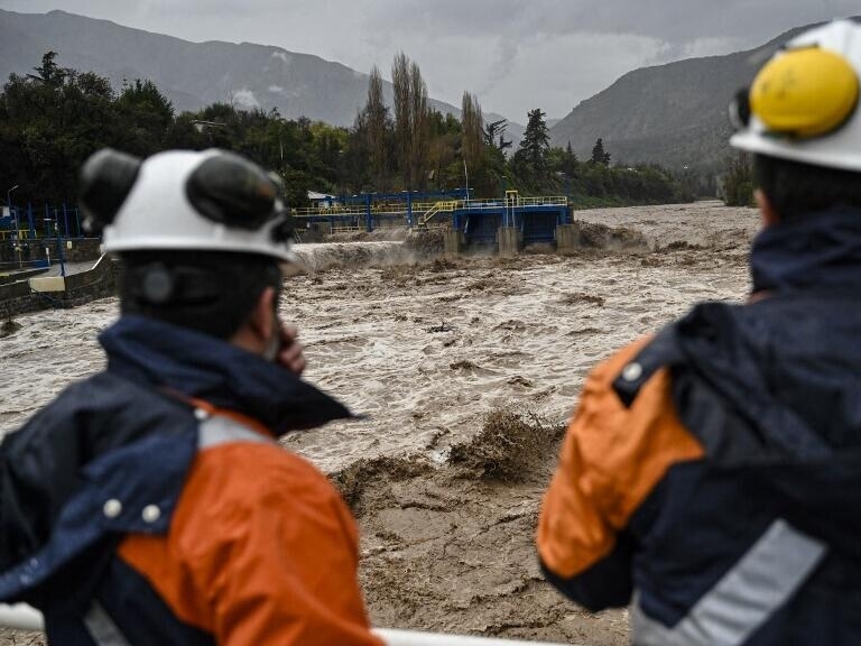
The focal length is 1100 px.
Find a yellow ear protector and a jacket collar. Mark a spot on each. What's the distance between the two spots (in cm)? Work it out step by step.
Yellow ear protector: at (835, 95), depth ≈ 119.0 cm
Jacket collar: at (215, 374), depth ≈ 128.5 cm
Difference across the image ≈ 76.5 cm
Depth difference = 128.5 - 119.0 = 9.5 cm
Straight-line distance = sqrt(difference across the image^2 + depth difference^2) = sqrt(76.5^2 + 9.5^2) = 77.1 cm
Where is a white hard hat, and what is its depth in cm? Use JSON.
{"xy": [859, 103], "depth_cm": 122.2}
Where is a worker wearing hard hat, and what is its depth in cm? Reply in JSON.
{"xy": [841, 413], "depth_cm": 109.6}
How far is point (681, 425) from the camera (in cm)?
116.9
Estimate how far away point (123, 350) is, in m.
1.299
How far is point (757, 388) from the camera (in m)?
1.117
